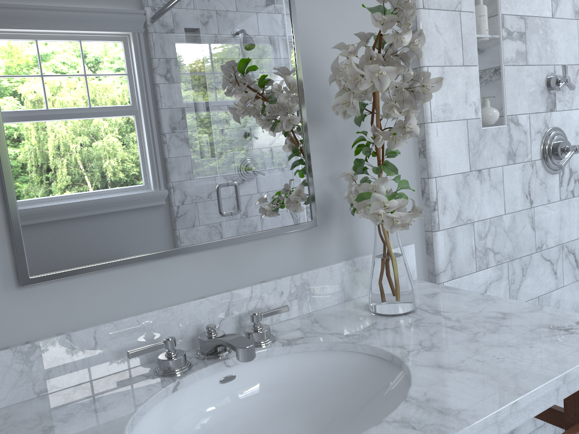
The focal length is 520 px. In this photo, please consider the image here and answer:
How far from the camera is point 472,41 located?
451 centimetres

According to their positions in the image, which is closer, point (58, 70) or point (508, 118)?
point (58, 70)

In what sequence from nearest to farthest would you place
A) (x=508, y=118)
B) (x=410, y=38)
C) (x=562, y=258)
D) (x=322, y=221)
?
1. (x=410, y=38)
2. (x=322, y=221)
3. (x=562, y=258)
4. (x=508, y=118)

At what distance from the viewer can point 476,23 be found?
4.56 meters

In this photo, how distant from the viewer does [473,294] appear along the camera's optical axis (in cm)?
137

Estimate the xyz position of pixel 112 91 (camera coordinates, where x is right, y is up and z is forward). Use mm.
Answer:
(-361, 256, 1056)

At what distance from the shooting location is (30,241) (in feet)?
3.24

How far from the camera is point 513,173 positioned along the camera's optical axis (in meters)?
4.12

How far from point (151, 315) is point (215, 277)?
176 millimetres

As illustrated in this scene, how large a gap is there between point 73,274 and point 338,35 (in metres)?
0.89

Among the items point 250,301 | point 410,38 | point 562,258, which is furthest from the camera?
point 562,258

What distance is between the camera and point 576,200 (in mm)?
3935

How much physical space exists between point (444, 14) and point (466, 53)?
45 centimetres

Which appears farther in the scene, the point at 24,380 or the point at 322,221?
the point at 322,221

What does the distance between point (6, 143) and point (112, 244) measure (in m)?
0.27

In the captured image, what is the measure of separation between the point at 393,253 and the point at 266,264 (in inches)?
12.4

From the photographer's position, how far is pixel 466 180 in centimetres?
426

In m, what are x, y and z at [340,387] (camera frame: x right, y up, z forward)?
(0.11, -0.36, 1.10)

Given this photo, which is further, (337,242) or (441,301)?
(337,242)

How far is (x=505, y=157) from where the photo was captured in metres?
4.18

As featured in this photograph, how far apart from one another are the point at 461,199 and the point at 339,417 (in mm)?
3479

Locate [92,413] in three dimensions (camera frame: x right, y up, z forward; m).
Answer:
(-0.35, -0.35, 0.93)

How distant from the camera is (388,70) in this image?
103cm
